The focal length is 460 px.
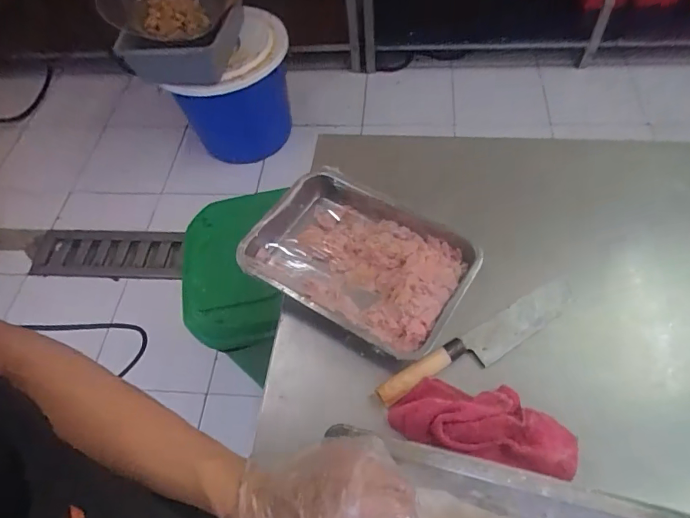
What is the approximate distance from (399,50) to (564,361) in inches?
88.69

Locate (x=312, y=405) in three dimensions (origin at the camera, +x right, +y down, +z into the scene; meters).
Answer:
(-0.041, 0.188, 0.592)

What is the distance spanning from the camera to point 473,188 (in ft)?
3.055

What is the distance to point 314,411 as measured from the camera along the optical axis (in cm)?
58.8

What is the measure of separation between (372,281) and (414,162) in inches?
13.39

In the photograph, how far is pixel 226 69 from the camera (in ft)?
5.300

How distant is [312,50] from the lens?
8.284 ft

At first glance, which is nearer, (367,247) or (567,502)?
(567,502)

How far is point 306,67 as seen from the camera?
8.600 feet

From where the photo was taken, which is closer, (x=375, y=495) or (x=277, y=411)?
(x=375, y=495)

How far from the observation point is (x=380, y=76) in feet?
8.268

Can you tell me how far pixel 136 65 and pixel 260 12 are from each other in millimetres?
585

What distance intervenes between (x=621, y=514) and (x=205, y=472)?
0.337m

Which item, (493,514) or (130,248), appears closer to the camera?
(493,514)

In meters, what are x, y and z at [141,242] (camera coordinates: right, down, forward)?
(-0.800, -0.066, 1.842)

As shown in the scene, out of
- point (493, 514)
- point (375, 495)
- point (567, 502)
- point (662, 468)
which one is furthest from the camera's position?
point (662, 468)

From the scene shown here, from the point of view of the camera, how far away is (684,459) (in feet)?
1.728

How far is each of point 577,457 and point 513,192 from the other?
1.748ft

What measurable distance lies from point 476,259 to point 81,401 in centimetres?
48.7

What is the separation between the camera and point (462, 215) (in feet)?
3.178

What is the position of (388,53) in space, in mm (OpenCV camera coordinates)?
(235, -1099, 2460)

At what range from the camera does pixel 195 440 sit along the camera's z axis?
15.05 inches

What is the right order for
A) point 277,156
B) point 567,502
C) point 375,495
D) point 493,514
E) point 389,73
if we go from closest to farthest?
1. point 375,495
2. point 567,502
3. point 493,514
4. point 277,156
5. point 389,73
